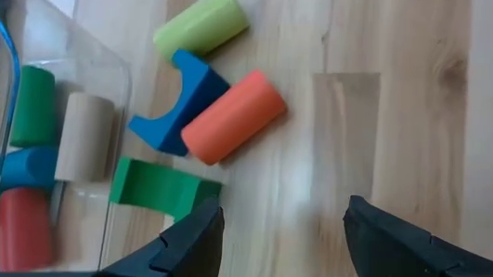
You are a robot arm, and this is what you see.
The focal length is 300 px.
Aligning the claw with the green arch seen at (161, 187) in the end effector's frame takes 0.070 metres to the left and 0.026 metres down.
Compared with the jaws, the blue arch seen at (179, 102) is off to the left.
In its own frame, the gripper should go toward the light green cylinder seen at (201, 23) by 0.044 metres to the left and 0.072 metres up.
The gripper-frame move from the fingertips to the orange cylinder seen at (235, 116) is 0.022 metres to the left, 0.021 metres up and 0.072 metres forward.
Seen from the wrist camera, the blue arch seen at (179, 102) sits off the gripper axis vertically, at 0.026 metres up.
